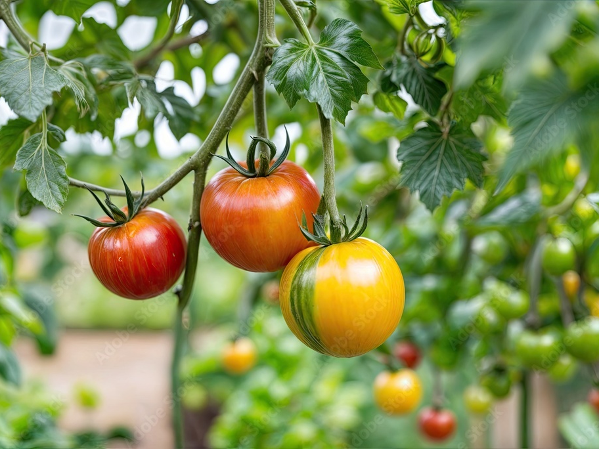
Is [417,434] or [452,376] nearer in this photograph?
[452,376]

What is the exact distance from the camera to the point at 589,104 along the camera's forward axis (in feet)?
0.95

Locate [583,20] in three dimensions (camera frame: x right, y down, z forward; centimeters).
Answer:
(20, -14, 37)

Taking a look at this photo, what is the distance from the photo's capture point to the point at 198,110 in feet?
2.17

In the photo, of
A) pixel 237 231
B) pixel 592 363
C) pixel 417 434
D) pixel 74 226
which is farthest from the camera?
pixel 417 434

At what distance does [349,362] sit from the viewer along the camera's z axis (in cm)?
160

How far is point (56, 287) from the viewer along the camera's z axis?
1.32 m

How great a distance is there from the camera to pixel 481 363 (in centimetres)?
98

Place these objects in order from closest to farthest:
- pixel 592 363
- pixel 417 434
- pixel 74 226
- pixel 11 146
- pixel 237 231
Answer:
pixel 237 231, pixel 11 146, pixel 592 363, pixel 74 226, pixel 417 434

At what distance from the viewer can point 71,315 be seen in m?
3.69

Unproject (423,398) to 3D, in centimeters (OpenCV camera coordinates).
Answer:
(43, 60, 183)

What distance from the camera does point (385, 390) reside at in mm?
808

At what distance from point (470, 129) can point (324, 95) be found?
7.0 inches

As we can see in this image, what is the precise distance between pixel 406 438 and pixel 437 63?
1.55 meters

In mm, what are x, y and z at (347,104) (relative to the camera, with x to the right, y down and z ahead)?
(31, -78, 348)

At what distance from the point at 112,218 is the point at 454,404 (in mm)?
1550

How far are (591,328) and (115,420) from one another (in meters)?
2.10

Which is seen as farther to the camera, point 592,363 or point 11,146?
point 592,363

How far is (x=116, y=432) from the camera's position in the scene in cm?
86

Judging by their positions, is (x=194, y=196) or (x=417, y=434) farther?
(x=417, y=434)

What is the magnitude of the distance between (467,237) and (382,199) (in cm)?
21

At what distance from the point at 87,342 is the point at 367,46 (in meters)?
3.46

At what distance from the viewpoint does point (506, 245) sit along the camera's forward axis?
85cm
